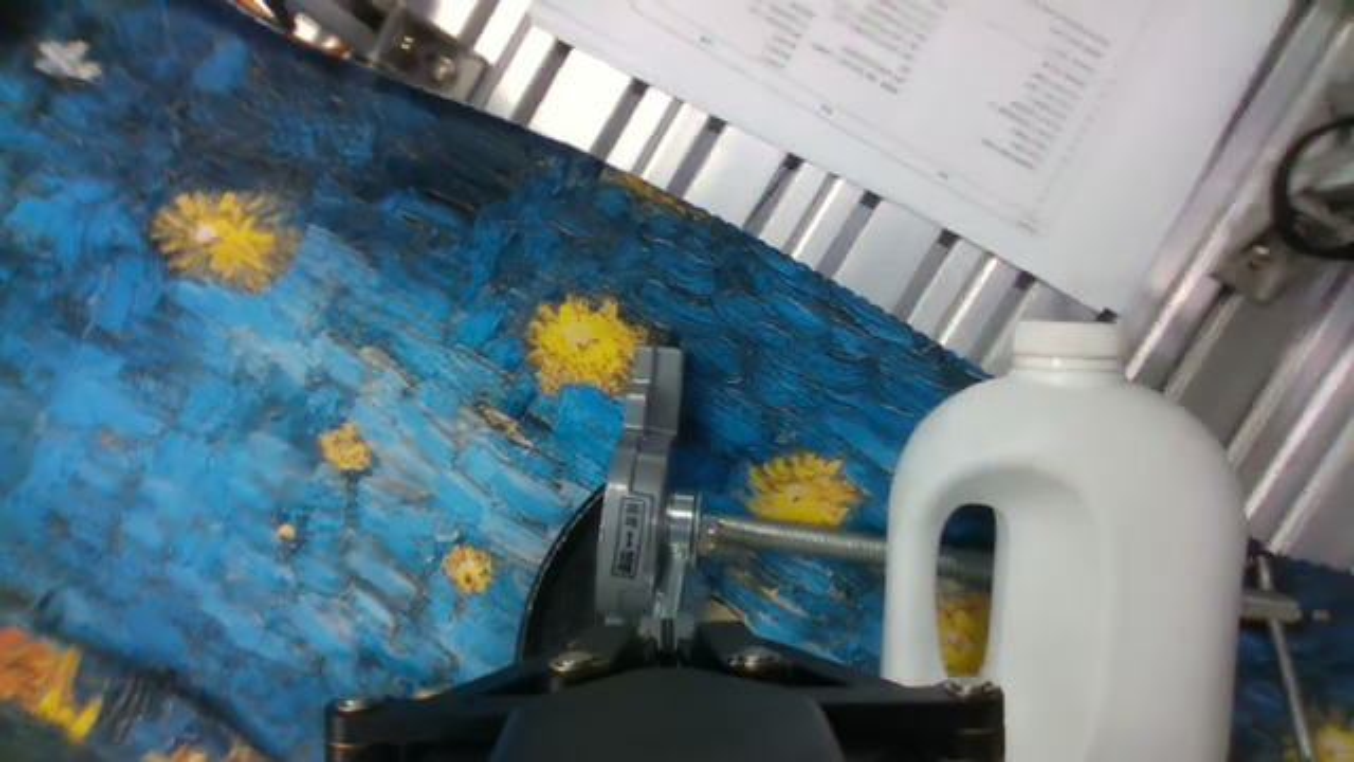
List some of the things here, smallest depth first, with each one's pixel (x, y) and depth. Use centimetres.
1. white plastic jug: [1122, 530]; 32.9 cm
2. white paper sheet: [1065, 140]; 43.4 cm

